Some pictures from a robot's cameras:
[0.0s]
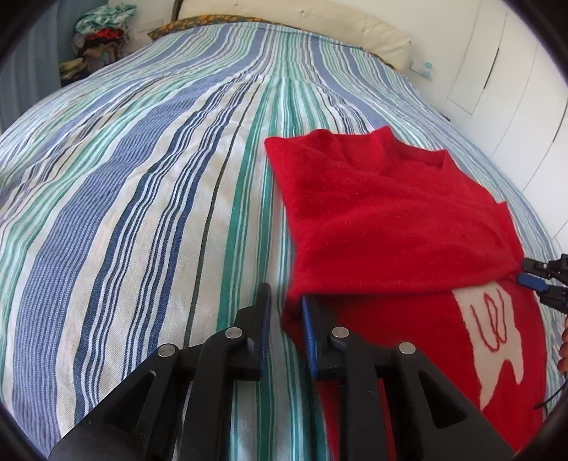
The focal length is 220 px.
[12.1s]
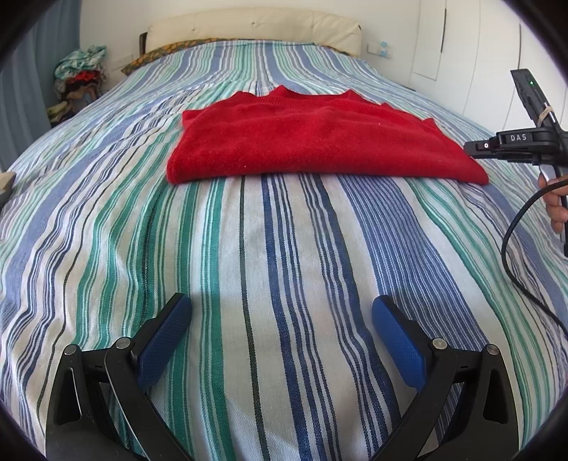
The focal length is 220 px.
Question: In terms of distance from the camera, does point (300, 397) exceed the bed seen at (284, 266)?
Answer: No.

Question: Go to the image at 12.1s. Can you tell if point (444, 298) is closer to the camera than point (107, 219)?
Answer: Yes.

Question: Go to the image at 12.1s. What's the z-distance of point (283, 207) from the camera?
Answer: Point (283, 207) sits about 134 millimeters away.

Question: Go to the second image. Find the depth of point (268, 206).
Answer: 134 millimeters from the camera.

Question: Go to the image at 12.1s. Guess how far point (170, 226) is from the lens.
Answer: 123 millimeters or so.

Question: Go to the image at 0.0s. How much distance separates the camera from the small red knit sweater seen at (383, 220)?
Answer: It's about 136 millimeters away.

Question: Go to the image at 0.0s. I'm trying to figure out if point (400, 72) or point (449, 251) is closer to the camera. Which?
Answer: point (449, 251)

